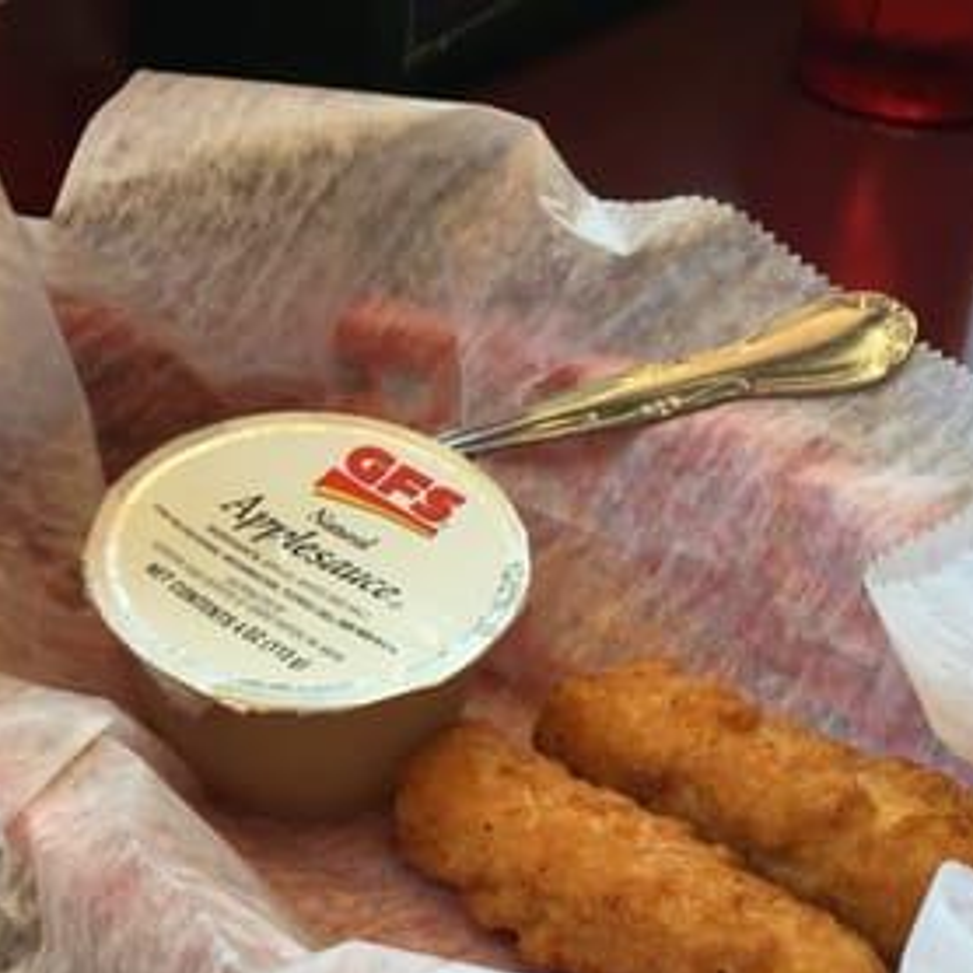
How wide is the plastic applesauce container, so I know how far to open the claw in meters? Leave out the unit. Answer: 0.07
